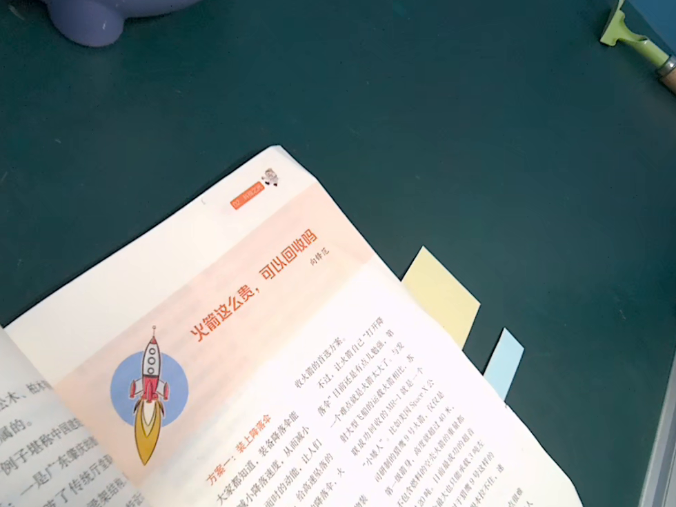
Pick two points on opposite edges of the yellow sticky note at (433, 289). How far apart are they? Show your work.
Real span ≈ 4.9 cm
Edges: (410, 266), (471, 326)
Span in the image = √((471 - 410)² + (326 - 266)²) = 86 px
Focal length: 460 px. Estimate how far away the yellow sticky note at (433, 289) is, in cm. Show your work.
Distance = focal length · real span / span in the image = 460 · 4.9 / 86 = 26.2 cm
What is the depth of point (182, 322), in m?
0.200
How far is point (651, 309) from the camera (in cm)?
34.8
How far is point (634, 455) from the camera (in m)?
0.295
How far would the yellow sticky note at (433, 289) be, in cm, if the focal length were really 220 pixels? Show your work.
Distance = focal length · real span / span in the image = 220 · 4.9 / 86 = 12.5 cm
